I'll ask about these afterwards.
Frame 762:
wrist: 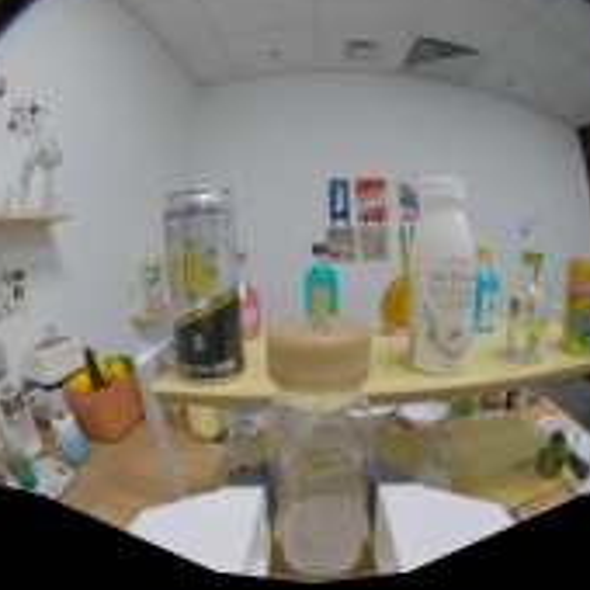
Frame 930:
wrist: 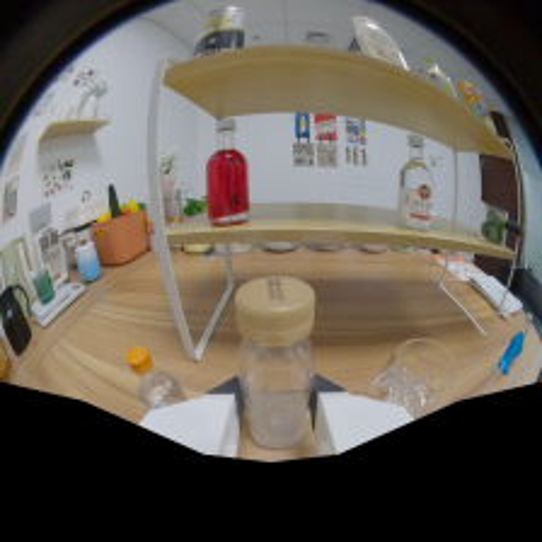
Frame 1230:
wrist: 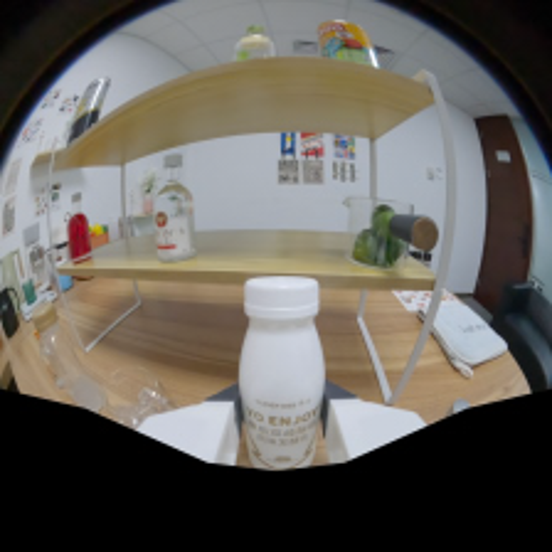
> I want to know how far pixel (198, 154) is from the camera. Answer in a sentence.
It's roughly 1788 mm from the lens.
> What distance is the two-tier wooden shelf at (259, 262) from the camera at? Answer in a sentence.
That's 173 mm.
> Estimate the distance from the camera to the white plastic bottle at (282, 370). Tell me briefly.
Depth: 85 mm.
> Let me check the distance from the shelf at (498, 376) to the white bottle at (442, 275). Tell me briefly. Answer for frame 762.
Approximately 91 mm.
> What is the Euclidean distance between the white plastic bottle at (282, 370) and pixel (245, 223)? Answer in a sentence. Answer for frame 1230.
My estimate is 2023 mm.
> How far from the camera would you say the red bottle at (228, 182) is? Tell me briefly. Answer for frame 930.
162 mm from the camera.
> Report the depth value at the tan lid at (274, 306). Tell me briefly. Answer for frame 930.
Roughly 81 mm.
